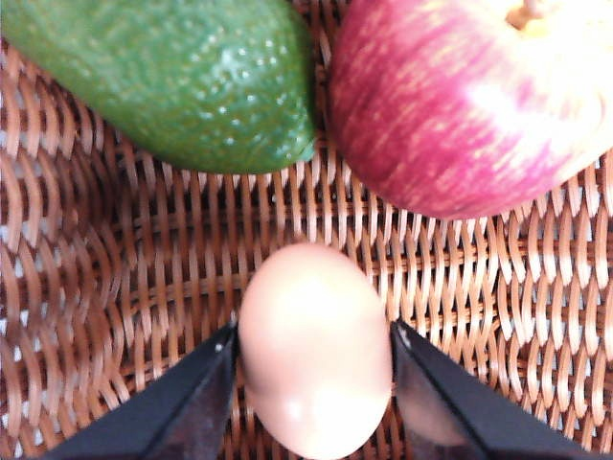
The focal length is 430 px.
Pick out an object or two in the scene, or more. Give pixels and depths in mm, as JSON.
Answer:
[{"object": "wicker basket", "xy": [144, 287], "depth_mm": 137}, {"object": "red apple", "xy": [470, 106], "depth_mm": 80}, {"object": "beige egg", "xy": [315, 369], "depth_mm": 109}, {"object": "green avocado", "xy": [171, 77], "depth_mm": 88}]

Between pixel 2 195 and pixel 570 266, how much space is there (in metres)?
0.158

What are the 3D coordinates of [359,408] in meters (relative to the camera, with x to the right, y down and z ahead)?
(0.010, 0.046, 0.112)

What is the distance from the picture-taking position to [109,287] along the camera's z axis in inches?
5.15

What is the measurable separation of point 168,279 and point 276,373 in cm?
5.3

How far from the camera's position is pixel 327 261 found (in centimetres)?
11.8

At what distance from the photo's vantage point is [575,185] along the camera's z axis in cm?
13.4

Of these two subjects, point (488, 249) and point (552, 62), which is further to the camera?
point (488, 249)

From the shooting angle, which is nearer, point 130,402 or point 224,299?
point 130,402

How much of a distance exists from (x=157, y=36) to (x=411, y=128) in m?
0.053

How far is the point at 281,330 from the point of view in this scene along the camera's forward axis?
0.110 metres

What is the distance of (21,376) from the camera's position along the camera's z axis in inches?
4.07

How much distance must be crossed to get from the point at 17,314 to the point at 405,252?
115mm

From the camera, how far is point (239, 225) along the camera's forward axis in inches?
5.66

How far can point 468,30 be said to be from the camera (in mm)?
78

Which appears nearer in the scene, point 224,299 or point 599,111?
point 599,111

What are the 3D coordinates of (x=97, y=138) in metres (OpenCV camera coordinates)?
(-0.066, -0.027, 0.130)

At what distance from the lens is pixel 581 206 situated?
133mm
